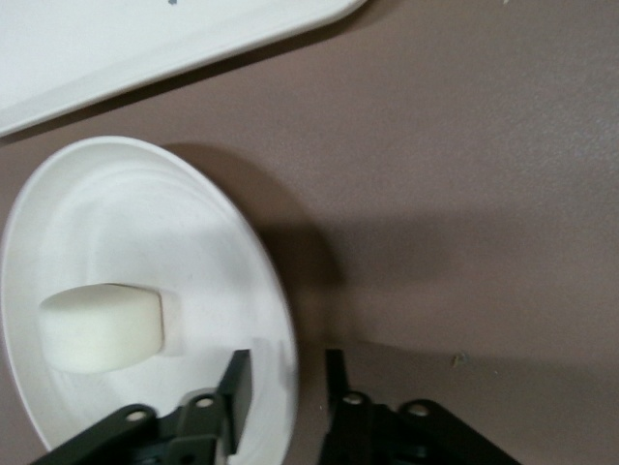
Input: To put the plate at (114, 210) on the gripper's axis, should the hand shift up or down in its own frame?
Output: Shift up.
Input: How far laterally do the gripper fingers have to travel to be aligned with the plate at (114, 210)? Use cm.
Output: Roughly 9.3 cm left.
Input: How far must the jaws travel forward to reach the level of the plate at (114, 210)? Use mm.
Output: Roughly 42 mm ahead of the tips.
